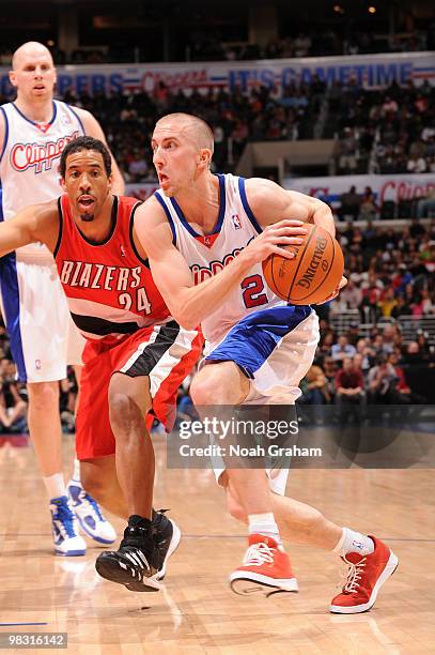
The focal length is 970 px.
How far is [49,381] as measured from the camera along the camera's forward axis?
549 centimetres

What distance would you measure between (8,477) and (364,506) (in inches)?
152

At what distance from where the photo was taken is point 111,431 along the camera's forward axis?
4406mm

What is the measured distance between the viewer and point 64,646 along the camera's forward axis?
3.38 metres

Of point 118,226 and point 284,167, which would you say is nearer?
point 118,226

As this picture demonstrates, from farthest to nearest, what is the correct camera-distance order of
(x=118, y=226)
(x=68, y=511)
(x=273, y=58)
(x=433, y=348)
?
1. (x=273, y=58)
2. (x=433, y=348)
3. (x=68, y=511)
4. (x=118, y=226)

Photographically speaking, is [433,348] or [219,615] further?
[433,348]

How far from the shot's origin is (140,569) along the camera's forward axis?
12.4 feet

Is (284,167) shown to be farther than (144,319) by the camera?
Yes

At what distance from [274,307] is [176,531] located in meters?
1.14

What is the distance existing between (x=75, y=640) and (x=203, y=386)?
1057 millimetres

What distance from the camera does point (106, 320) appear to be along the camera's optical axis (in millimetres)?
4457

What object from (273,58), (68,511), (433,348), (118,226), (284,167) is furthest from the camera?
(273,58)

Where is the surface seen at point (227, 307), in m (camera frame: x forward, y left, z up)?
(4.07, -0.04, 0.08)

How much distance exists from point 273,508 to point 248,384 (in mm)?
489

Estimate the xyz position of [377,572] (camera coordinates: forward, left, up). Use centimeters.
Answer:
(405, -67, -102)

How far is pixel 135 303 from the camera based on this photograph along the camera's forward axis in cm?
442

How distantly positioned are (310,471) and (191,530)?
2700mm

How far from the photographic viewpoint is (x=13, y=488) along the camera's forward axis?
332 inches

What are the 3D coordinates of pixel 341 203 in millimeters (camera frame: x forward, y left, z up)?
(19312, -2473, 2462)

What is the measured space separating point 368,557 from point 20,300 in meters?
2.56

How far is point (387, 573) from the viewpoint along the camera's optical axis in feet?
13.5

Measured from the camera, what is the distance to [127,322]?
4.47m
